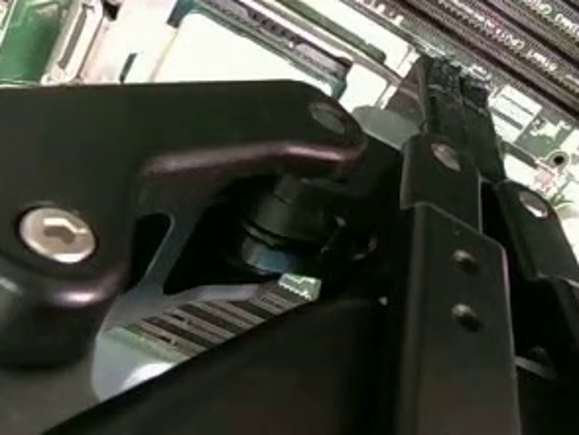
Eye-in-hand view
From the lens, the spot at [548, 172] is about 0.202 meters away.
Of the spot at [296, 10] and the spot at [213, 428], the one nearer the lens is the spot at [213, 428].
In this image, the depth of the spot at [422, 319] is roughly 0.083 meters.
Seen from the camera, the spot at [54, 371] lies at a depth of 0.079 meters.
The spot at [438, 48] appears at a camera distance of 0.187 meters.
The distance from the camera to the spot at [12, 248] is 0.074 meters.
